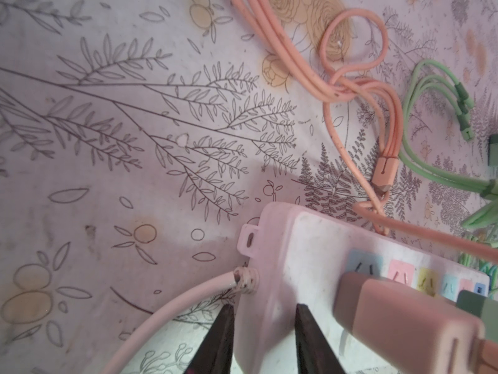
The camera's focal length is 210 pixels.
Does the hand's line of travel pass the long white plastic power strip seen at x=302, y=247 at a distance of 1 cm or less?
No
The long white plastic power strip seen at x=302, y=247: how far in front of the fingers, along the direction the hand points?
About 15 mm
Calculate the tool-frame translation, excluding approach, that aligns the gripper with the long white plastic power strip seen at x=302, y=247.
Right: 18 mm / up: 24 mm
